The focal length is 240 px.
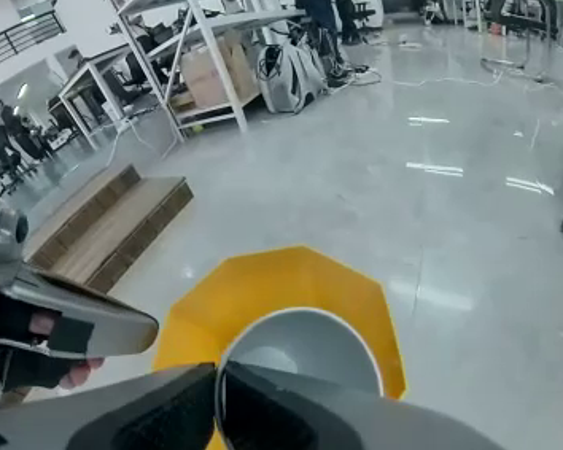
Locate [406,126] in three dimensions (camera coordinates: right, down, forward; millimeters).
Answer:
(562, -433, 1029)

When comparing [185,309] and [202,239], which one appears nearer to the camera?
[185,309]

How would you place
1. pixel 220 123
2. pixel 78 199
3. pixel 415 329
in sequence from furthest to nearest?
pixel 220 123
pixel 78 199
pixel 415 329

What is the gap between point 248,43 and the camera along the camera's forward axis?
1392 mm

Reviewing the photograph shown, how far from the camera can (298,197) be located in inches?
32.06

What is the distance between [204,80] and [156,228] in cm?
100.2

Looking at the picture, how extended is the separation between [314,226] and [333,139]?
556 mm

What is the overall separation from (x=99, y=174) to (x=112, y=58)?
202.4 cm

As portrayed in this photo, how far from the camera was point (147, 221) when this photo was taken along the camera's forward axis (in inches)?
31.01

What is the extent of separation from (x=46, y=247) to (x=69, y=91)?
2985mm

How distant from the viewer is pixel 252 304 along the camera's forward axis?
0.981 ft

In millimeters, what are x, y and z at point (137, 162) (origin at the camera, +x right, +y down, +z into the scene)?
(-893, -419, 1327)

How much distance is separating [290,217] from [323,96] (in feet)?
3.925

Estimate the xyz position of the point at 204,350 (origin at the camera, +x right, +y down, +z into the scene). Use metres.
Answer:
(-0.094, 0.164, 0.274)

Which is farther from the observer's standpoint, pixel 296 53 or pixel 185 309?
pixel 296 53

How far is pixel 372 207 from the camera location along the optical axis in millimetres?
707

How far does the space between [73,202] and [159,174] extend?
1.753ft

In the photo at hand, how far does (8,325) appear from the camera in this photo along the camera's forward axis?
0.063 metres

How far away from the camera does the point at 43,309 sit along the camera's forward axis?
3.02 inches

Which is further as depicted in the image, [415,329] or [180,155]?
[180,155]

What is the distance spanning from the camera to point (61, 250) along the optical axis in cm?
73.7

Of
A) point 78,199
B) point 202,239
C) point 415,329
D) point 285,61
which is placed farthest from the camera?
point 285,61

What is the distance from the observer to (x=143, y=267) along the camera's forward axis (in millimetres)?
728
